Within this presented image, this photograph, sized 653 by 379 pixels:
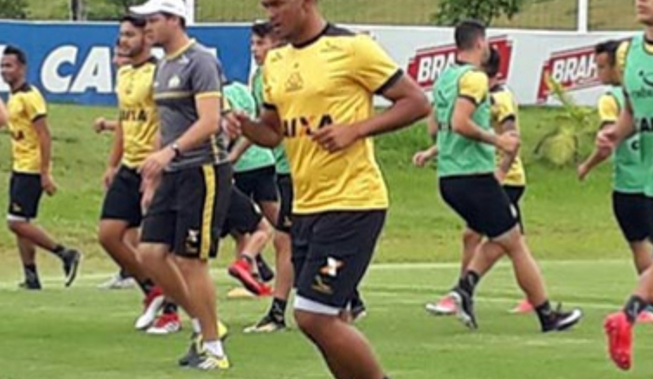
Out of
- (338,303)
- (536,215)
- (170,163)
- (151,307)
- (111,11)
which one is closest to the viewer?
(338,303)

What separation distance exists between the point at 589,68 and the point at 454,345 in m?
21.0

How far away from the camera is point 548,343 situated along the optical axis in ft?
50.9

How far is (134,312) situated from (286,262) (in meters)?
1.85

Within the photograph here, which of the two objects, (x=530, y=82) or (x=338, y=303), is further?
(x=530, y=82)

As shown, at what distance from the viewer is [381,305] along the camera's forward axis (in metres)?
19.0

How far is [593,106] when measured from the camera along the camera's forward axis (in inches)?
1414

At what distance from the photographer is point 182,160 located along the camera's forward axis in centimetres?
1430

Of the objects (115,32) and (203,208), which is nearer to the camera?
(203,208)

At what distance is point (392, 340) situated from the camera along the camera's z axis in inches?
628

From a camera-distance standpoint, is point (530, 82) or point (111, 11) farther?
point (111, 11)

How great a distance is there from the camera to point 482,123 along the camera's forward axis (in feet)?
53.9

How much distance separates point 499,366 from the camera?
14165 mm

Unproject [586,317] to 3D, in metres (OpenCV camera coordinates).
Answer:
(1.87, 0.92, 17.48)

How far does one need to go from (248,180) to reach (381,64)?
8913 mm

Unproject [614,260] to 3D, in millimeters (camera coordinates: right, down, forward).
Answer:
(3082, 761, 26089)

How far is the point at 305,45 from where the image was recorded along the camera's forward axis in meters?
10.4

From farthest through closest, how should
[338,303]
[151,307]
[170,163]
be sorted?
[151,307] → [170,163] → [338,303]

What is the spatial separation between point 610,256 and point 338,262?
1773 centimetres

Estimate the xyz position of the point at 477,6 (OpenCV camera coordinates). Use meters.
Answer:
(3.38, -4.12, 54.54)

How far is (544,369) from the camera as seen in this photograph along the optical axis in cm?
1388

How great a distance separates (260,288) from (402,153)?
49.2ft

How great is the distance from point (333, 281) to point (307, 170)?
1.69 feet
